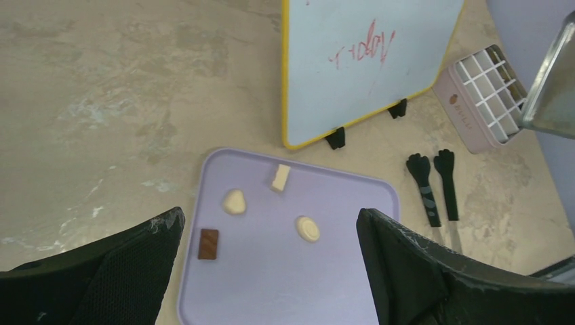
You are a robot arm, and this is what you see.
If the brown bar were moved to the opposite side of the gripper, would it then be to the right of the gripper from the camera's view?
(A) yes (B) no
(A) yes
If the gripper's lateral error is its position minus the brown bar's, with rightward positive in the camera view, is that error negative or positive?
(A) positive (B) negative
(A) positive
